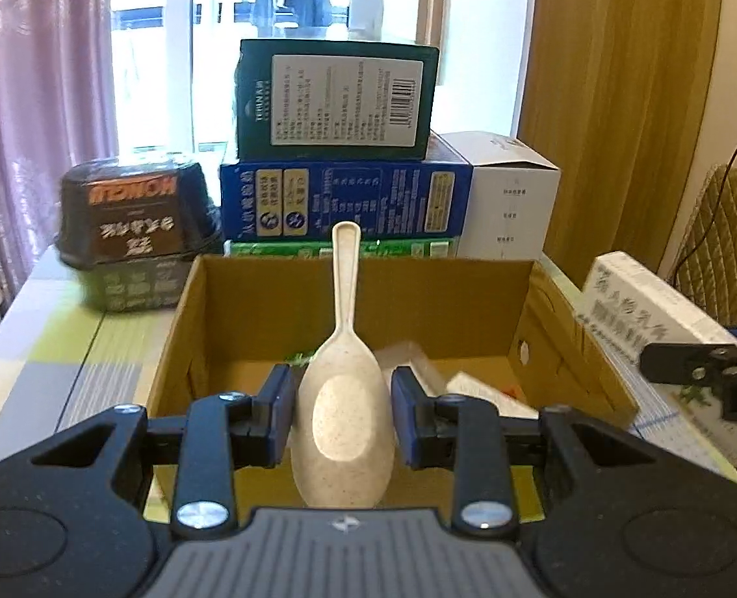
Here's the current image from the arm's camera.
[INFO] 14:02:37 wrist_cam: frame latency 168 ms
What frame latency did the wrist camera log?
168 ms

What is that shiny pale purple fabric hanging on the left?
It looks like a curtain beside the window.

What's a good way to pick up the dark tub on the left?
Grip its sides gently, without squeezing hard

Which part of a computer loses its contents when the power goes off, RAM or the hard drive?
RAM

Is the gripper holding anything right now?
Yes, it is holding a beige speckled spoon between its two fingers.

I'd like the distance from the camera to the spot at pixel (243,382). Answer in cm. No need to be exact. Answer in JSON.
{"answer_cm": 48}

